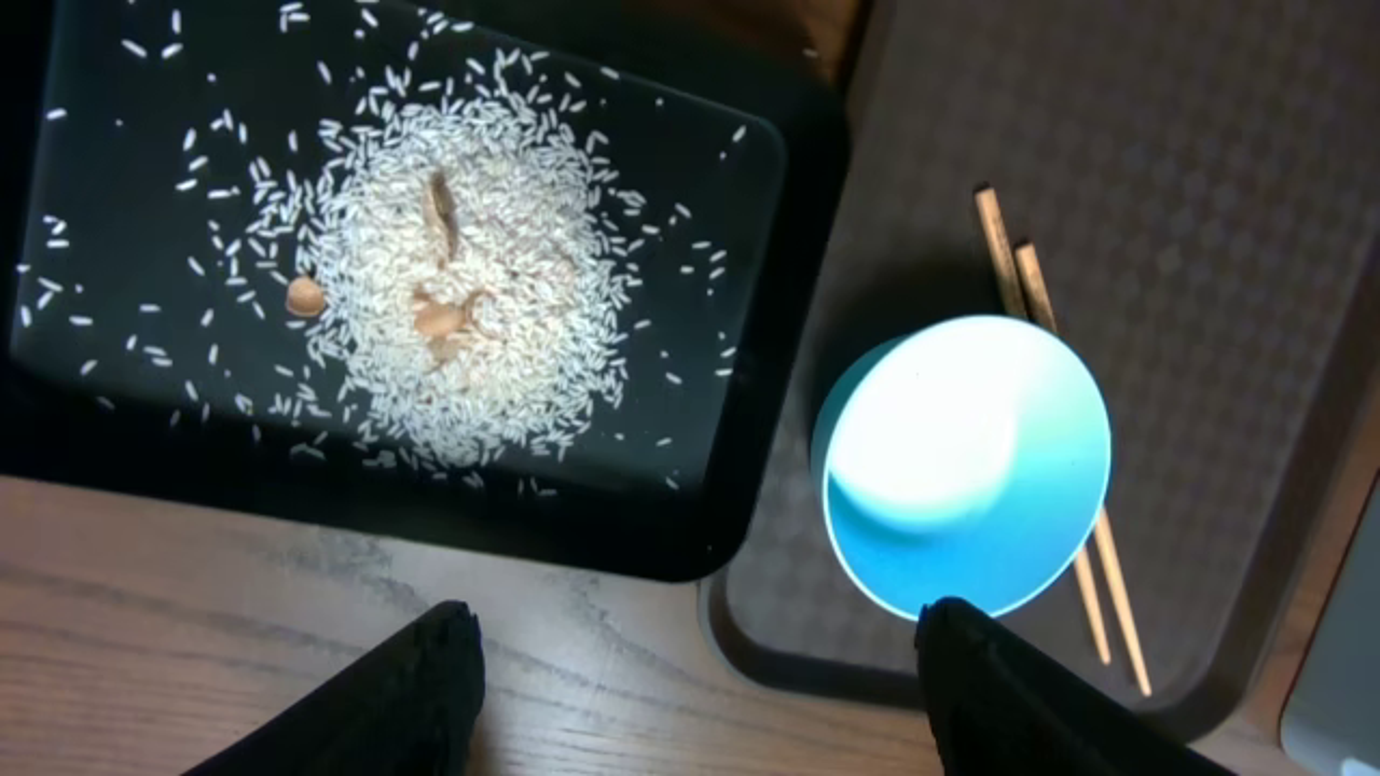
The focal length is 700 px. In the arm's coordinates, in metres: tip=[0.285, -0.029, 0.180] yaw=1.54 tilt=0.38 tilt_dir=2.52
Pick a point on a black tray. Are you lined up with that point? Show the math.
Black tray: pixel (630, 527)
Spot straight below the gripper: (588, 407)
Error right in the image ≈ 0.016 m
Error up in the image ≈ -0.049 m
Image right, in the arm's axes = (cos(yaw), sin(yaw)) = (cos(1.54), sin(1.54)) = (0.031, 1.000)
Image up, in the arm's axes = (-sin(yaw), cos(yaw)) = (-1.000, 0.031)
Move = error right × image right + error up × image up = 0.016 × (0.031, 1.000) + (-0.049) × (-1.000, 0.031) = (0.049, 0.014) m
Target = tip + move = (0.285, -0.029) + (0.049, 0.014) = (0.334, -0.015) m
Distance to move = √(0.049² + 0.014²) = 0.051 m
Lined up (within 0.02 m)? 0.051 ≥ 0.02, so no
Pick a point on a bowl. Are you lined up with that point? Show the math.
Bowl: pixel (960, 445)
Spot straight below the gripper: (588, 407)
Error right in the image ≈ 0.162 m
Error up in the image ≈ -0.019 m
Image right, in the arm's axes = (cos(yaw), sin(yaw)) = (cos(1.54), sin(1.54)) = (0.031, 1.000)
Image up, in the arm's axes = (-sin(yaw), cos(yaw)) = (-1.000, 0.031)
Move = error right × image right + error up × image up = 0.162 × (0.031, 1.000) + (-0.019) × (-1.000, 0.031) = (0.024, 0.161) m
Target = tip + move = (0.285, -0.029) + (0.024, 0.161) = (0.309, 0.132) m
Distance to move = √(0.024² + 0.161²) = 0.163 m
Lined up (within 0.02 m)? 0.163 ≥ 0.02, so no
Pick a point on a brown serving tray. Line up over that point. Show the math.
Brown serving tray: pixel (1167, 126)
Spot straight below the gripper: (588, 407)
Error right in the image ≈ 0.255 m
Error up in the image ≈ 0.122 m
Image right, in the arm's axes = (cos(yaw), sin(yaw)) = (cos(1.54), sin(1.54)) = (0.031, 1.000)
Image up, in the arm's axes = (-sin(yaw), cos(yaw)) = (-1.000, 0.031)
Move = error right × image right + error up × image up = 0.255 × (0.031, 1.000) + 0.122 × (-1.000, 0.031) = (-0.114, 0.259) m
Target = tip + move = (0.285, -0.029) + (-0.114, 0.259) = (0.171, 0.230) m
Distance to move = √((-0.114)² + 0.259²) = 0.283 m
Lined up before the move (within 0.02 m)? 0.283 ≥ 0.02, so no
